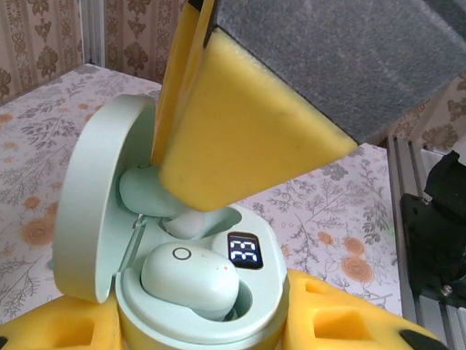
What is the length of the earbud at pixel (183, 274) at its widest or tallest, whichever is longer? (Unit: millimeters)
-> 20 mm
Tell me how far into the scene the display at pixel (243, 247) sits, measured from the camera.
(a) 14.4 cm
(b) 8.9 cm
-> b
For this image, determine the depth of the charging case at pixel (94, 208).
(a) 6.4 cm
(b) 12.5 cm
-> a
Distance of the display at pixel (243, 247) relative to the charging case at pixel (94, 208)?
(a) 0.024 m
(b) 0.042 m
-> b
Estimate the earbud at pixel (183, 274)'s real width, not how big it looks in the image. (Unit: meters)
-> 0.013 m
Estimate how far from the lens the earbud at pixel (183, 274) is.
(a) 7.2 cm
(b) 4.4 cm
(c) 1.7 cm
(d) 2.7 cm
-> a
